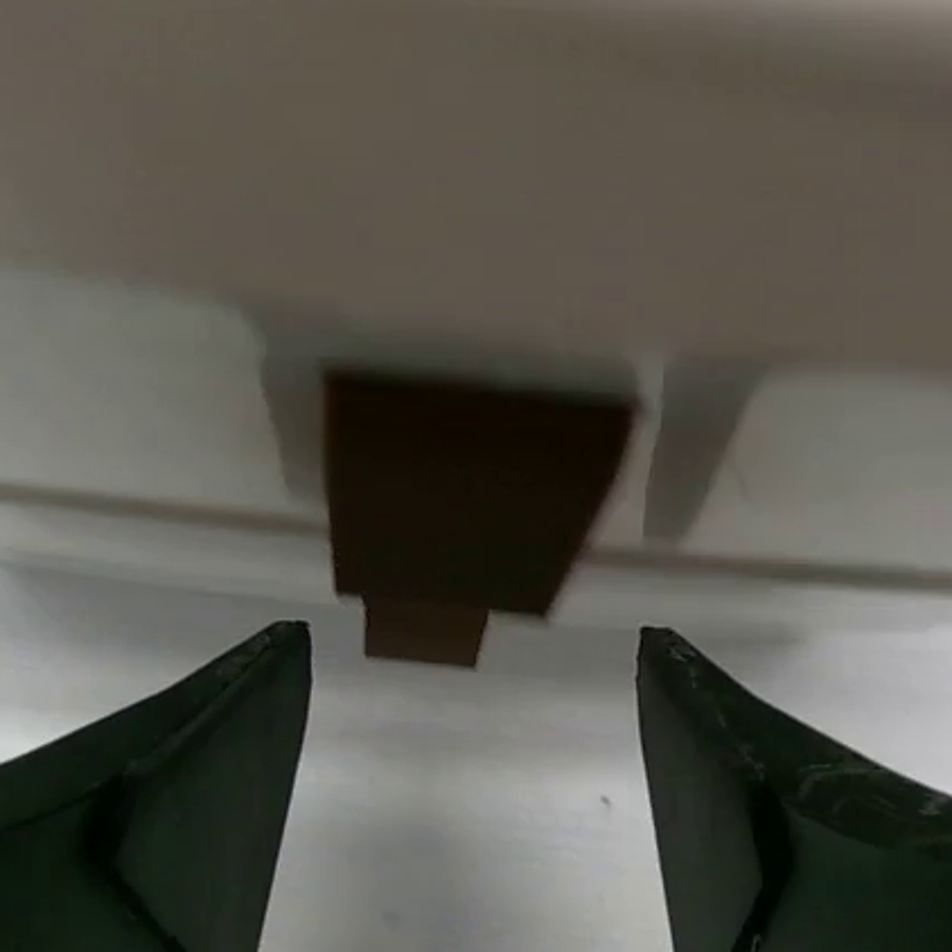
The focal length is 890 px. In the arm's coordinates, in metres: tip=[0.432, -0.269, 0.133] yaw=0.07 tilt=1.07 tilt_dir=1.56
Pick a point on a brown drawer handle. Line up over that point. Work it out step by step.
Brown drawer handle: at (474, 513)
Where the gripper would land: (470, 645)
Offset right in the picture ≈ -0.009 m
Offset up in the picture ≈ 0.005 m
Picture right, in the arm's axes = (cos(yaw), sin(yaw)) = (cos(0.07), sin(0.07)) = (0.998, 0.070)
Picture up, in the arm's axes = (-sin(yaw), cos(yaw)) = (-0.070, 0.998)
Move = offset right * picture right + offset up * picture up = -0.009 * (0.998, 0.070) + 0.005 * (-0.070, 0.998) = (-0.009, 0.004) m
New position = tip + move = (0.432, -0.269) + (-0.009, 0.004) = (0.423, -0.265) m
Distance to move = sqrt((-0.009)^2 + 0.004^2) = 0.010 m
Lined up before moving (within 0.02 m)? 0.010 < 0.02, so yes
